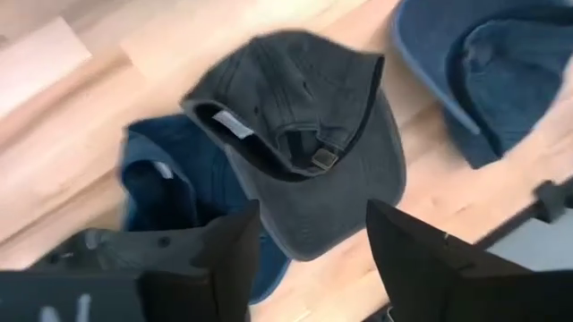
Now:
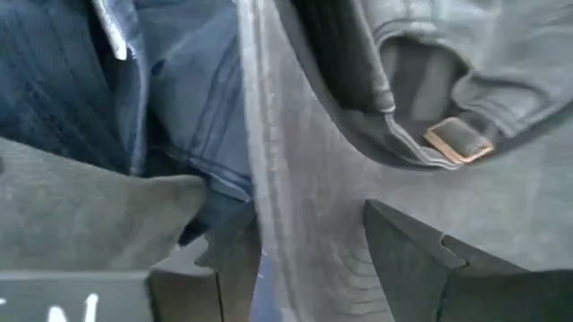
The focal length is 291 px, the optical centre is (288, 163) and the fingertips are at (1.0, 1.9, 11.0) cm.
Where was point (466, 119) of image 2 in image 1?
[325, 147]
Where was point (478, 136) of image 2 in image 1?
[331, 154]
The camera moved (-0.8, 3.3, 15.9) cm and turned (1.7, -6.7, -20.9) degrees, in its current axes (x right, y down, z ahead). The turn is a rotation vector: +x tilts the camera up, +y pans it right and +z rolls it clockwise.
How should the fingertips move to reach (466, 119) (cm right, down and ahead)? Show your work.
Same point in image 1: (325, 147)
Lens distortion: small
Without the rotation = (325, 147) rotated by (-1.7, 6.7, 20.9) degrees = (361, 176)
Disparity in x = 361 - 466 = -105 px
Pixels from centre = 361 - 288 = 73 px
Depth = (focal length * move right - pixels from centre * move ahead) / disparity = (291 * (-0.8) - 73 * 15.9) / (-105) = (-232.8 - 1160.7) / (-105) = -1393.5 / (-105) = 13.3 cm
Right of the camera = (x - centre x) * depth / focal length = (466 - 288) * 13.3 / 291 = 8.1 cm
Down from the camera = (y - centre y) * depth / focal length = (119 - 163) * 13.3 / 291 = -2.0 cm
Offset = (right, down, depth) - fingertips = (8.1, -2.0, 13.3) - (1.0, 1.9, 11.0) = (7.1, -3.9, 2.3) cm
Between the fingers? no
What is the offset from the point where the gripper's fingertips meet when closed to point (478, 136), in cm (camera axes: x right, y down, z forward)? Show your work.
Same point in image 1: (331, 154)
Lens distortion: small
Without the rotation = (331, 154) rotated by (-1.7, 6.7, 20.9) degrees = (365, 185)
Disparity in x = 365 - 478 = -113 px
Pixels from centre = 365 - 288 = 77 px
Depth = (focal length * move right - pixels from centre * move ahead) / disparity = (291 * (-0.8) - 77 * 15.9) / (-113) = (-232.8 - 1224.3) / (-113) = -1457.1 / (-113) = 12.9 cm
Right of the camera = (x - centre x) * depth / focal length = (478 - 288) * 12.9 / 291 = 8.4 cm
Down from the camera = (y - centre y) * depth / focal length = (136 - 163) * 12.9 / 291 = -1.2 cm
Offset = (right, down, depth) - fingertips = (8.4, -1.2, 12.9) - (1.0, 1.9, 11.0) = (7.4, -3.1, 1.9) cm
Between the fingers? no
